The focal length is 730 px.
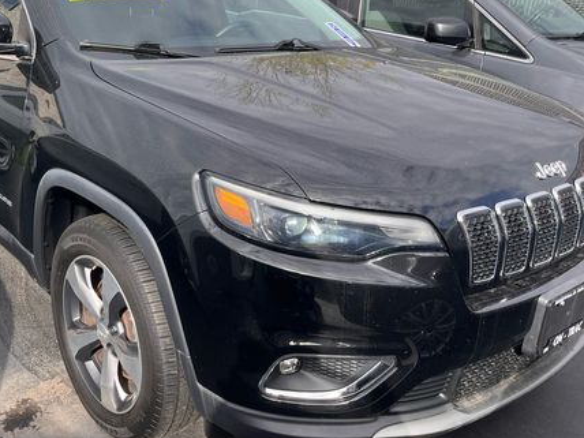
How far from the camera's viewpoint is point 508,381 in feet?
8.04

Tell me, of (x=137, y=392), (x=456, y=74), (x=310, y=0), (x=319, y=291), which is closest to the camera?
(x=319, y=291)

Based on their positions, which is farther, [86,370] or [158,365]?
[86,370]

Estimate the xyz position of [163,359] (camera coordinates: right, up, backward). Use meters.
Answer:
(-0.39, -0.43, -2.22)

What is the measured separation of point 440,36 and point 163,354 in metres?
3.17

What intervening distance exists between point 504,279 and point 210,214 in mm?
893

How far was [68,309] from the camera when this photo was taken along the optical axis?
265 cm

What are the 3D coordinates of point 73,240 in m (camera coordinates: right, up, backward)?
(-0.76, -0.08, -2.48)

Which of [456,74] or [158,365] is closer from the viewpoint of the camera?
[158,365]

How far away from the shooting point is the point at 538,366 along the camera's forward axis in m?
2.55

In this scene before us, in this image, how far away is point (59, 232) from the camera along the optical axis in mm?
2750

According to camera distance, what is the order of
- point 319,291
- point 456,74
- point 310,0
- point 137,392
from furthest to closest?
point 310,0 → point 456,74 → point 137,392 → point 319,291

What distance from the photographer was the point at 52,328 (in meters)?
3.35

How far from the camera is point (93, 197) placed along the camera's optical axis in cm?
235

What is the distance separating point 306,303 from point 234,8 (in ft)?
6.15

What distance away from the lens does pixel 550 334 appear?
2.39 meters

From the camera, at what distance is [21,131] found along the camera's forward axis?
2749mm

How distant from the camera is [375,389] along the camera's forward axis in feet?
6.80

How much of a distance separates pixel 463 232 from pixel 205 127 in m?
0.81

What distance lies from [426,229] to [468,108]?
0.77 m

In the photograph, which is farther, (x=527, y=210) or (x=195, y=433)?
(x=195, y=433)

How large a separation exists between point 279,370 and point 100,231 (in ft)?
2.51

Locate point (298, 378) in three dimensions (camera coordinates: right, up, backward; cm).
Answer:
(2, -45, -208)
